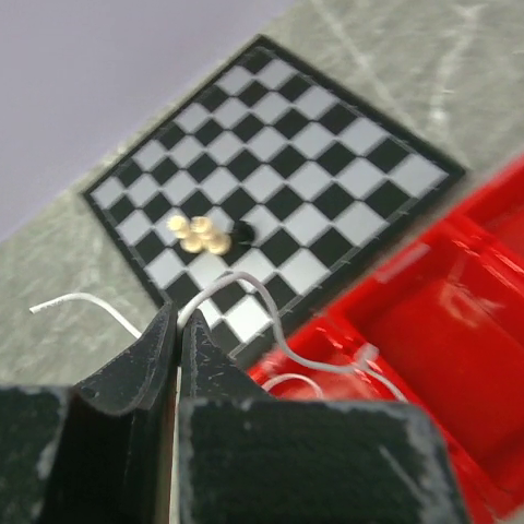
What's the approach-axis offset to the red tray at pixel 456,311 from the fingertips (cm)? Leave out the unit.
12.5
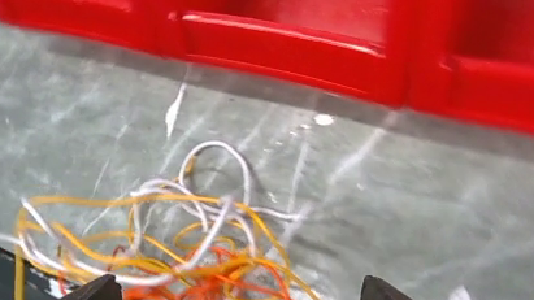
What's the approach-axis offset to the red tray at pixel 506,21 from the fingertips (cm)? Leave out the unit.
13.0
